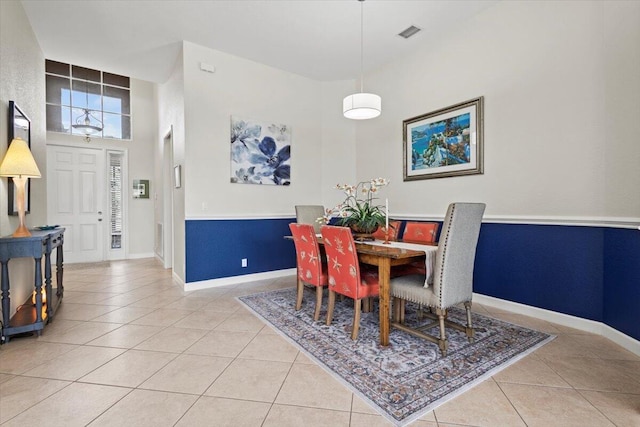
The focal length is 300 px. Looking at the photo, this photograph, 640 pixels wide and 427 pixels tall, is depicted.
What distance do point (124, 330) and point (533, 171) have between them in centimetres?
396

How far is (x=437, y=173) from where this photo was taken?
3.66 m

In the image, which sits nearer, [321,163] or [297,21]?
[297,21]

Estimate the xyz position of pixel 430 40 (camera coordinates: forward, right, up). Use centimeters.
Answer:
(373, 139, 218)

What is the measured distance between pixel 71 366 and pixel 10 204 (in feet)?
5.58

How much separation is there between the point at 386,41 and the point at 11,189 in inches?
167

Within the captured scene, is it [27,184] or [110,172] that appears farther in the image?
[110,172]

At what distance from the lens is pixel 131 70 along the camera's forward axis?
4.52 m

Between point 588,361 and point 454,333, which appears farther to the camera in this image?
point 454,333

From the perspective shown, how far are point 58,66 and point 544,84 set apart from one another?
7377mm

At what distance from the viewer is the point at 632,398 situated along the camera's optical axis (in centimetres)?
160

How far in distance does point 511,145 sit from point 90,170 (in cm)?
674

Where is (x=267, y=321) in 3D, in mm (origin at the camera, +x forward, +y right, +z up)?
(2725, -483, -993)

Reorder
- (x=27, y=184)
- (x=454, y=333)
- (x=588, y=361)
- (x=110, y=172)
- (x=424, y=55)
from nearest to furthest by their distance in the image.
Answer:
(x=588, y=361), (x=454, y=333), (x=27, y=184), (x=424, y=55), (x=110, y=172)

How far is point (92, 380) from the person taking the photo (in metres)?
1.78

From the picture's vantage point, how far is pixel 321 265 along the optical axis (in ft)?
9.12

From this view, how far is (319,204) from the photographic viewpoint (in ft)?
16.4

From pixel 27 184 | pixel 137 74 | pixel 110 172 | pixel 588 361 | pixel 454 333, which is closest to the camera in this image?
pixel 588 361

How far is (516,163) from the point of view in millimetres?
2947

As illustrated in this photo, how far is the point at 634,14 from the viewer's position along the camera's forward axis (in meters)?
2.17

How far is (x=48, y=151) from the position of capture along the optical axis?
519 centimetres

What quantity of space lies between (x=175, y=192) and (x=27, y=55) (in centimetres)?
207

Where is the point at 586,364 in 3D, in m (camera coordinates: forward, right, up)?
(1.95, 1.75, -0.99)
